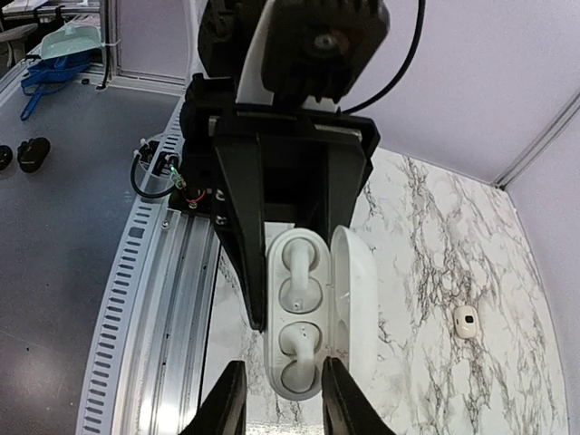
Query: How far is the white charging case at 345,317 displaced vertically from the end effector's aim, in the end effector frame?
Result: Up by 1.6 cm
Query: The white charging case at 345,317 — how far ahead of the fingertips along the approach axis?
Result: 1.0 cm
